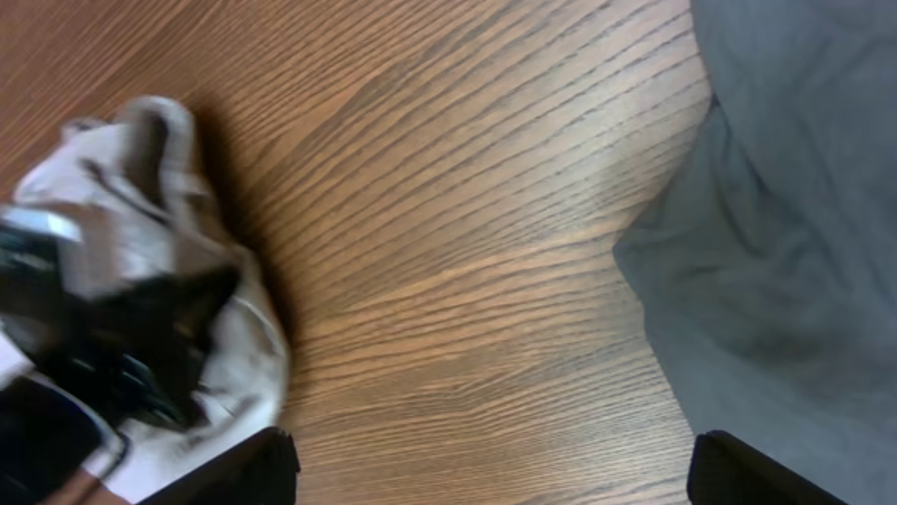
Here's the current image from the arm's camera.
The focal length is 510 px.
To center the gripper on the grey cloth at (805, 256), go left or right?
Right.
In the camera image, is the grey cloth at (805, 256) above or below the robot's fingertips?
Above.
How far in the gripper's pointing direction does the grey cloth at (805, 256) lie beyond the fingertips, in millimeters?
141 millimeters.
